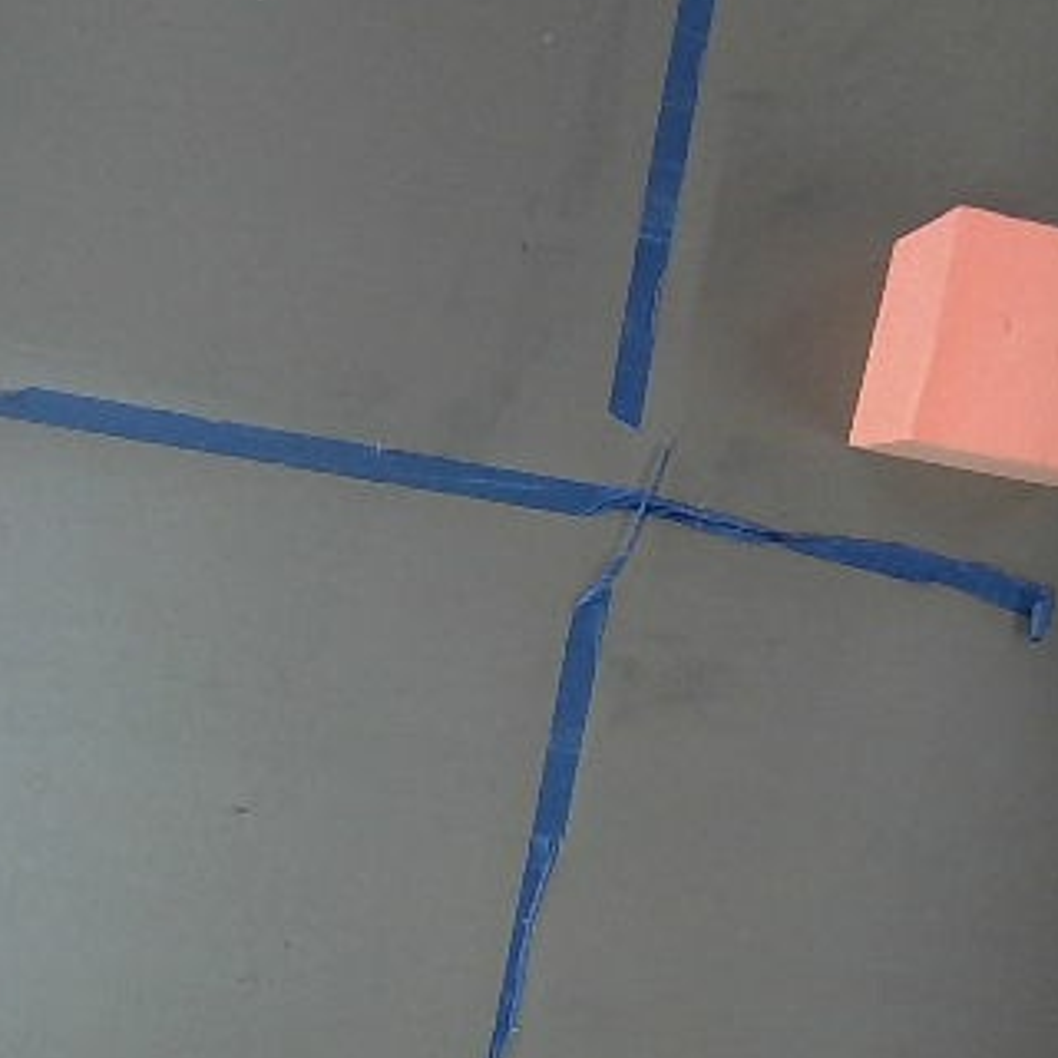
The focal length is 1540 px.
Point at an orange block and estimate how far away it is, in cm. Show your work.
Pixel: (1019, 338)
Edge pixels: (993, 471), (1044, 225)
Apparent span = sqrt((1044 - 993)^2 + (471 - 225)^2) = 251 px
Actual span: about 6.2 cm
Distance from the camera = focal length * actual span / apparent span = 1540 * 6.2 / 251 = 38.0 cm
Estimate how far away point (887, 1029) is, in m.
0.474
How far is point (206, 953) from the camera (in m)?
0.470
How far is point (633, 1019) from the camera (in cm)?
47.3
